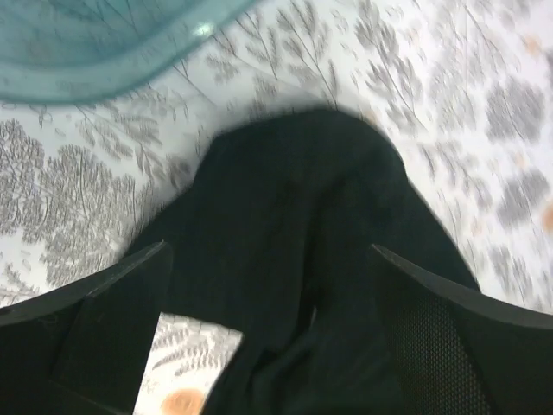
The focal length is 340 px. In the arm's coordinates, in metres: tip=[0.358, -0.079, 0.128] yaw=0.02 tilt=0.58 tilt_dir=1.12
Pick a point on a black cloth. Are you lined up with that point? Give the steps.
Black cloth: pixel (281, 215)
Spot straight below the gripper: (228, 188)
Offset right in the picture ≈ 0.039 m
Offset up in the picture ≈ -0.026 m
Picture right, in the arm's axes = (cos(yaw), sin(yaw)) = (cos(0.02), sin(0.02)) = (1.000, 0.020)
Picture up, in the arm's axes = (-sin(yaw), cos(yaw)) = (-0.020, 1.000)
Move = offset right · picture right + offset up · picture up = 0.039 · (1.000, 0.020) + (-0.026) · (-0.020, 1.000) = (0.040, -0.025) m
Goal = tip + move = (0.358, -0.079) + (0.040, -0.025) = (0.398, -0.104) m
Distance to move = √(0.040² + (-0.025)²) = 0.047 m
Lined up (within 0.02 m)? 0.047 ≥ 0.02, so no
